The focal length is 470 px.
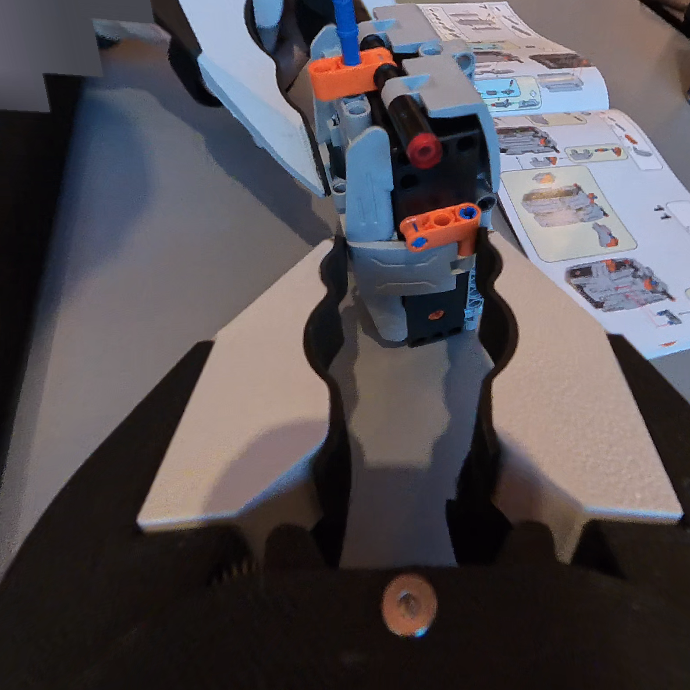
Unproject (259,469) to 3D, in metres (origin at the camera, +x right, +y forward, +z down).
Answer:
(-0.012, 0.074, 0.017)

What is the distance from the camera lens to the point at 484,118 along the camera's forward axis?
0.11 meters

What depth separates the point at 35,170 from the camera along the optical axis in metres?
0.24

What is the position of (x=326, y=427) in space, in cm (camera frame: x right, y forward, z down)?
(-0.2, 7.9, 1.2)

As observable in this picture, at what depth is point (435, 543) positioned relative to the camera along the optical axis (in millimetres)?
163

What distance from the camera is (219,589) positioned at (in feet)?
0.19

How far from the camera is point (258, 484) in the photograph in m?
0.07

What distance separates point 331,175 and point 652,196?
209 mm

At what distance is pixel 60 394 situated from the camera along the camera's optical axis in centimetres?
19.5

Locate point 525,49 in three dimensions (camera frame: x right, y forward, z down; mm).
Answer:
(139, 316, -228)

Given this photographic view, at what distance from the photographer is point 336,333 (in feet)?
0.37

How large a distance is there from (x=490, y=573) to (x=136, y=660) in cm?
3.7

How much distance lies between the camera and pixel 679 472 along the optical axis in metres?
0.06

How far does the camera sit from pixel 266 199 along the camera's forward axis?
247mm
